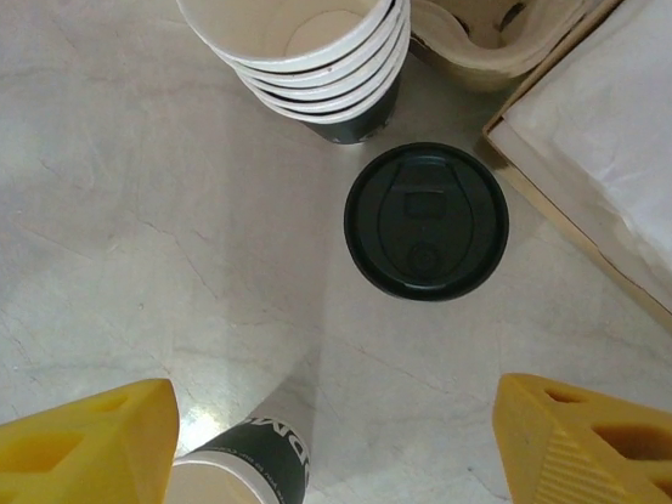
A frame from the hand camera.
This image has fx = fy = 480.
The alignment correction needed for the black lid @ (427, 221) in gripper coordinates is 5cm right and 4cm down.
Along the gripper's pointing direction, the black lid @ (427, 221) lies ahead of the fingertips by 16cm.
